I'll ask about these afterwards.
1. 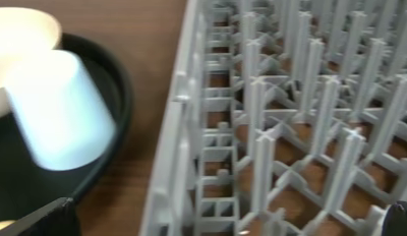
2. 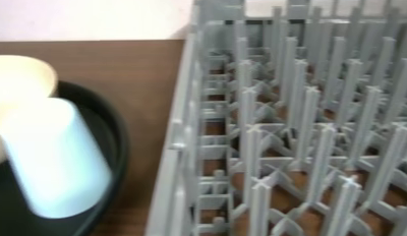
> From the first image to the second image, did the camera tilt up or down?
up
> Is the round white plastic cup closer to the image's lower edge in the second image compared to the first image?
yes
